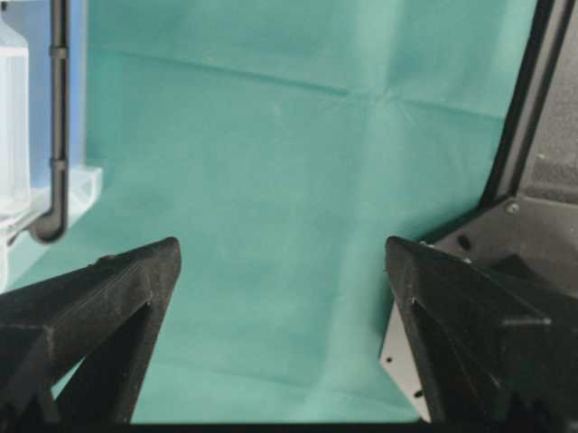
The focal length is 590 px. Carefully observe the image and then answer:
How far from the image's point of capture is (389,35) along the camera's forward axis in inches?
14.86

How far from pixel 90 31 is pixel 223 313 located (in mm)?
224

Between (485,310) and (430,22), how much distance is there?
1.030ft

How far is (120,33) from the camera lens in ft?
1.261

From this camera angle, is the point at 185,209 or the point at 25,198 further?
the point at 185,209

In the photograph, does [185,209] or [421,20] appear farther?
[185,209]

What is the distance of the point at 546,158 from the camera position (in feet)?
1.292

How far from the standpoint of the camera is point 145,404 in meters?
0.492

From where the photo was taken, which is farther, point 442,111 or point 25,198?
point 442,111

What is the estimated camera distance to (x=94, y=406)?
0.117 meters

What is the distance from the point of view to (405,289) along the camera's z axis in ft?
0.490

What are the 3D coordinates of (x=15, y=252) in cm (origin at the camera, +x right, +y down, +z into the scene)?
(-14.0, 1.4, 30.5)

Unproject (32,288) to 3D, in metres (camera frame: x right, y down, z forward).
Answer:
(-0.047, 0.012, 0.108)

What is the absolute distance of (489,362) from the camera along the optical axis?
4.00 inches

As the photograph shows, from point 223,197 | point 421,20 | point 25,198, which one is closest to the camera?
point 25,198

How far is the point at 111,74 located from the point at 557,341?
367mm

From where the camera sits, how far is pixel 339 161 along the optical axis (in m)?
0.409

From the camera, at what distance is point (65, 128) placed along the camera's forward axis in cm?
31.7

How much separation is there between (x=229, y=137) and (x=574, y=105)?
0.229m

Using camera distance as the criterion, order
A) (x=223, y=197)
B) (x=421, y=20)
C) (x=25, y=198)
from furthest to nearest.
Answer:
(x=223, y=197) > (x=421, y=20) > (x=25, y=198)

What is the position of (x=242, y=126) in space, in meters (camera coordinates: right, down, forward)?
(-0.030, -0.067, 0.403)

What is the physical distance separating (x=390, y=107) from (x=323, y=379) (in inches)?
8.73
